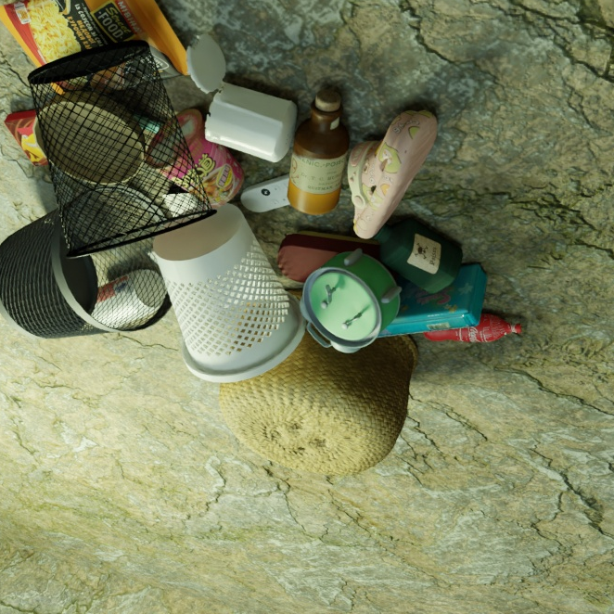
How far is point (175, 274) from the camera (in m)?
1.37
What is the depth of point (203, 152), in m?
1.08
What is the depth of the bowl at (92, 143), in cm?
113.8
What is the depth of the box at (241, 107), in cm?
102.0
